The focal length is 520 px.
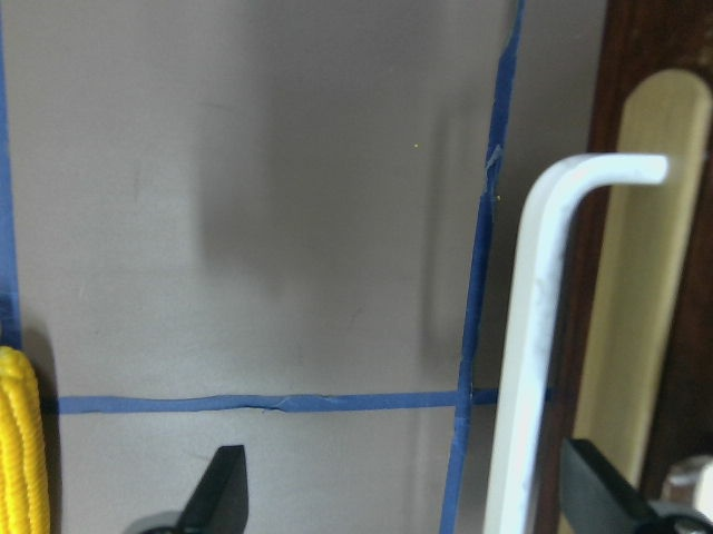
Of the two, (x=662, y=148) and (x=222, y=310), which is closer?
(x=662, y=148)

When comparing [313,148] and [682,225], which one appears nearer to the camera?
[682,225]

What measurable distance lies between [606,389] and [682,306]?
0.132 ft

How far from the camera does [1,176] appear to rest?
237 mm

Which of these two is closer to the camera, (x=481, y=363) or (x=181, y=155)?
(x=181, y=155)

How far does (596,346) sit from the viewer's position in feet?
0.56

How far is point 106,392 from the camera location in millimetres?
269

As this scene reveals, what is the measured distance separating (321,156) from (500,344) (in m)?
0.15

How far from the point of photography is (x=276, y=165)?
0.26 meters

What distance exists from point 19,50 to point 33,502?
20.8cm

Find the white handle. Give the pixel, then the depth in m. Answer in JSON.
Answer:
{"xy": [536, 334], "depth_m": 0.138}

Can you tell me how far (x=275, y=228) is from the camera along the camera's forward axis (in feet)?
0.88

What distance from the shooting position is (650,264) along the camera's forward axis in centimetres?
14.3

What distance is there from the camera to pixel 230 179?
0.26 m

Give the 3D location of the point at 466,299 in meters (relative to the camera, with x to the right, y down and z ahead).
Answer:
(0.061, 0.018, 0.297)

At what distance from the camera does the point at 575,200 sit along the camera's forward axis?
130 millimetres

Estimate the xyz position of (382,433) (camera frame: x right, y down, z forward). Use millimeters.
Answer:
(14, 98, 306)

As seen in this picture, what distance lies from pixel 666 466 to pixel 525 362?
0.167 feet
